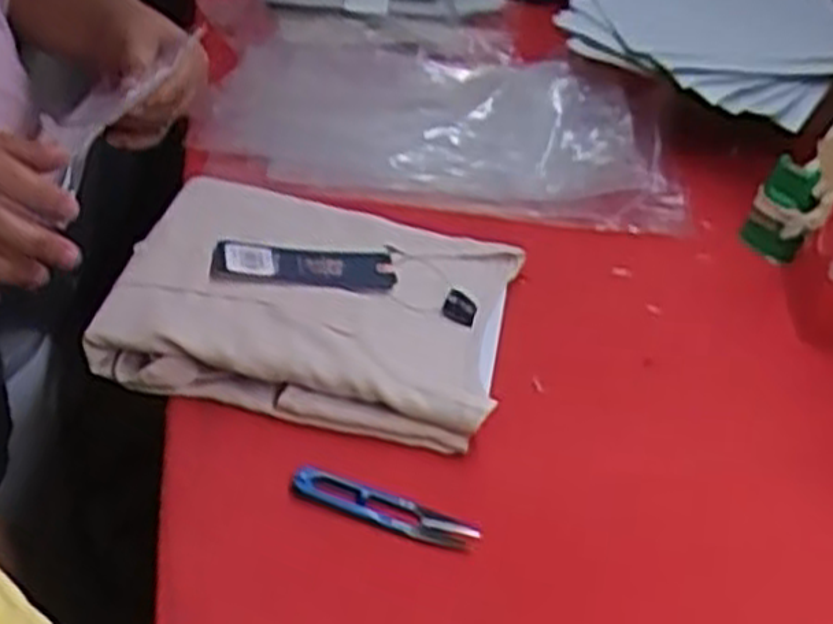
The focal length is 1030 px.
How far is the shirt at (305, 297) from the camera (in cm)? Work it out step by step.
Edge pixels: (90, 324), (495, 407)
Physical size ~ 27.9 cm
Size in pixels = sqrt((495 - 90)**2 + (407 - 324)**2) = 413 px
Distance from the camera = focal length * physical size / size in pixels = 1030 * 27.9 / 413 = 69.6 cm
